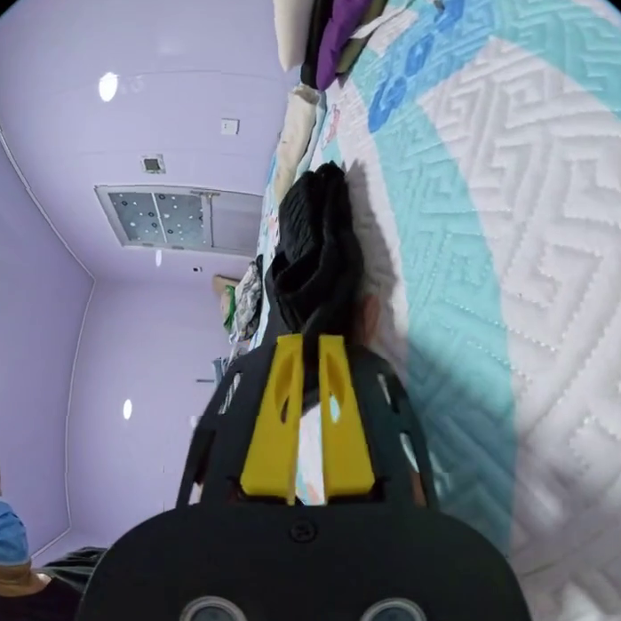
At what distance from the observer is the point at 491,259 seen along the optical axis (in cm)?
8.7

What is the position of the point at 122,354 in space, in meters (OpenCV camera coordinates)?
(-2.248, 0.457, 2.474)

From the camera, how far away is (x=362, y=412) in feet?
0.254

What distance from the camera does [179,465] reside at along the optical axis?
2220 mm

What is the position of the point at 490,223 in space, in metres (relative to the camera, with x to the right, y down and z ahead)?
(0.076, -0.039, 0.088)

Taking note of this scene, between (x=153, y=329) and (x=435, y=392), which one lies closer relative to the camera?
(x=435, y=392)

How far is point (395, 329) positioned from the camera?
0.147 metres

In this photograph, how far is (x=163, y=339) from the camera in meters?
2.711

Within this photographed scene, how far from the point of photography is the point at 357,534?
0.128ft

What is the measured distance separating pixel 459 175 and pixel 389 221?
6.8 cm

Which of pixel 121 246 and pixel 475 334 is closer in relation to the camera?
pixel 475 334

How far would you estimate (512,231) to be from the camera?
7.8cm

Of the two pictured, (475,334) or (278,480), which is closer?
(278,480)

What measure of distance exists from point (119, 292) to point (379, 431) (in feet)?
11.987

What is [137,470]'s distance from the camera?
202.1 cm

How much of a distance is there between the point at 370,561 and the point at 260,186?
1.953 metres

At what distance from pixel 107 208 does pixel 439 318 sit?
100.09 inches

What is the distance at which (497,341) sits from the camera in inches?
3.13

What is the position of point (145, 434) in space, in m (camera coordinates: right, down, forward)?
(-1.862, 1.334, 2.222)

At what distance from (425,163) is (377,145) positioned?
0.090 metres

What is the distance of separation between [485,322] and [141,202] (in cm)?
234.0

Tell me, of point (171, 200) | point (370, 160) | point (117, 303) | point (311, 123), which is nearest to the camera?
point (370, 160)

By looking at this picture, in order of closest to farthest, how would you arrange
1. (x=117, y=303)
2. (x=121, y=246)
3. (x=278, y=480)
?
(x=278, y=480), (x=121, y=246), (x=117, y=303)
